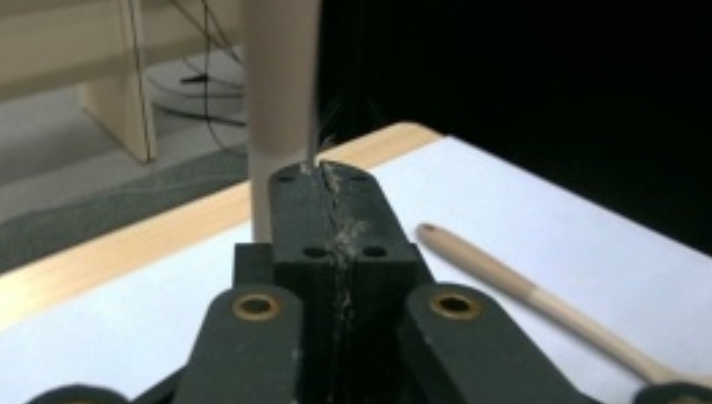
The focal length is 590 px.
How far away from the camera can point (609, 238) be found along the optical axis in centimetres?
58.4

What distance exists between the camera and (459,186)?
24.86 inches

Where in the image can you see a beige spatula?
[538, 298]

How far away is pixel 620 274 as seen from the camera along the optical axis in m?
0.54

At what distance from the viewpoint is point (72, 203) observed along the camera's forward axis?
1477 millimetres

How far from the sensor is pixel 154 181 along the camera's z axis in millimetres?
1592

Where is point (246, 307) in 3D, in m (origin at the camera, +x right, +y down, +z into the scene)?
(-0.014, 0.013, 0.073)

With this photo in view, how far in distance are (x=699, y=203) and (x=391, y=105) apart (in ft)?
2.23

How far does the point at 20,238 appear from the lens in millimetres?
1349

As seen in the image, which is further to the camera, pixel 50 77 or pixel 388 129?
pixel 50 77

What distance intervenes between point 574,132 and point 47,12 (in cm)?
117.4

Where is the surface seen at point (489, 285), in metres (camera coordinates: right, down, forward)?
(0.108, 0.068, 0.514)

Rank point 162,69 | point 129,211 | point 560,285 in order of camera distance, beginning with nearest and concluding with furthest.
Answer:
1. point 560,285
2. point 129,211
3. point 162,69

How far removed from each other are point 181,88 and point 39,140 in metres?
0.52

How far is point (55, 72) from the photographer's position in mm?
1341

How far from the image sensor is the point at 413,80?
1432 millimetres

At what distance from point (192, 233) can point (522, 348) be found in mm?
518

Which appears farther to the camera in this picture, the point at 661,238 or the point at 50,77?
the point at 50,77
